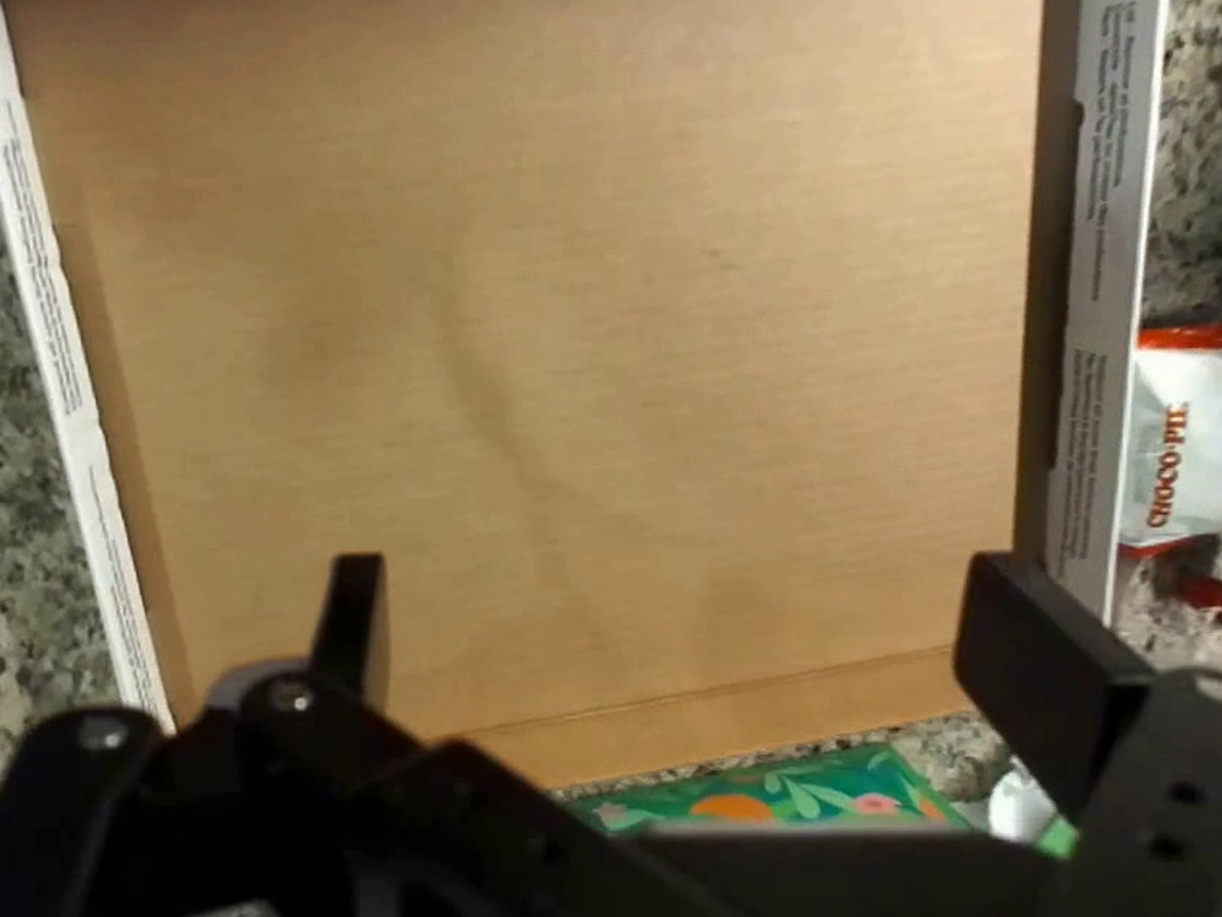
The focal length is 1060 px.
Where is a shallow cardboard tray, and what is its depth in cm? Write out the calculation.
Position in the image: (565, 331)
Opposite edges: (45, 376), (1124, 376)
Size in the image = 1124 − 45 = 1079 px
True size ≈ 41.1 cm
Distance from the camera = focal length × true size ÷ size in the image = 1060 × 41.1 ÷ 1079 = 40.4 cm
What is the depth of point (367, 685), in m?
0.13
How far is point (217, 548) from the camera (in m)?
0.42
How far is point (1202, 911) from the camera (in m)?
0.07
